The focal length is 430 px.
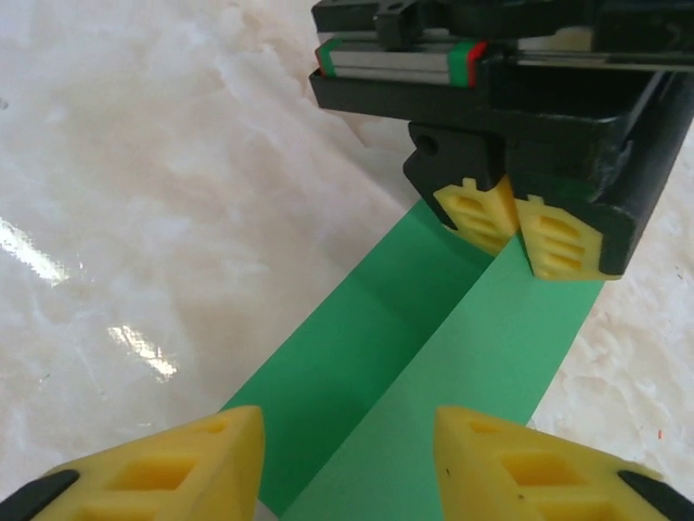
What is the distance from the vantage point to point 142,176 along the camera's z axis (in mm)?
150

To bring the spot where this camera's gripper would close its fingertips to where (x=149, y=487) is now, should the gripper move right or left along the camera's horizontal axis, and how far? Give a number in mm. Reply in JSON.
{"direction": "left", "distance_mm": 34}

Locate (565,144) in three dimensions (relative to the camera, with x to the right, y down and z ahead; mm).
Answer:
(40, -22, 77)

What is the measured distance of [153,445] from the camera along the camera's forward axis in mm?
72

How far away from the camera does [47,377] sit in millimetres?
124

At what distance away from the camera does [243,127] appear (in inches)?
6.66

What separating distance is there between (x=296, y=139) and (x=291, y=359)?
0.09 metres

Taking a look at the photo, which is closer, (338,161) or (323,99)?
(323,99)

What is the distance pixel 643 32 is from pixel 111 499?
98 millimetres

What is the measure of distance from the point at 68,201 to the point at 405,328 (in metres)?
0.13

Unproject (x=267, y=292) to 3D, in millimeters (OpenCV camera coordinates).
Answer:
(-29, 10, 154)

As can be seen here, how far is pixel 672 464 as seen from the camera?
0.659 feet

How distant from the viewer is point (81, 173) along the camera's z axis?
14.3cm

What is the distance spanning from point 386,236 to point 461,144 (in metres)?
0.09

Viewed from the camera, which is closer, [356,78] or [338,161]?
[356,78]

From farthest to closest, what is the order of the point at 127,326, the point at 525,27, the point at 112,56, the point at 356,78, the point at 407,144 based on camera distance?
the point at 407,144
the point at 112,56
the point at 127,326
the point at 356,78
the point at 525,27

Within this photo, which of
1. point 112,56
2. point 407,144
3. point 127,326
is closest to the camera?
point 127,326

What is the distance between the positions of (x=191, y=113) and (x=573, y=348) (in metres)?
0.20

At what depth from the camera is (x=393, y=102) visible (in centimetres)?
9.4

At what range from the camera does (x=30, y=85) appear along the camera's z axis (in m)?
0.14

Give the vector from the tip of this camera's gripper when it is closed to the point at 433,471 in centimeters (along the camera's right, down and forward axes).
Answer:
(2.1, 1.6, 1.2)

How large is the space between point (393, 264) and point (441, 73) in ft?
0.33

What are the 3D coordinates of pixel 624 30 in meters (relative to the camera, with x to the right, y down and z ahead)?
(0.040, -0.034, 0.061)

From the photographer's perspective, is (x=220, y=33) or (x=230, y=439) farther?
(x=220, y=33)

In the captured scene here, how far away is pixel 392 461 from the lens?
0.334ft

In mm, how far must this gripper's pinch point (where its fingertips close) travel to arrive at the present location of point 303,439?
57

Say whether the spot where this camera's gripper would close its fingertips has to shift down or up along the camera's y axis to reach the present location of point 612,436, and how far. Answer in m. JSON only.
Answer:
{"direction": "down", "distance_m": 0.043}
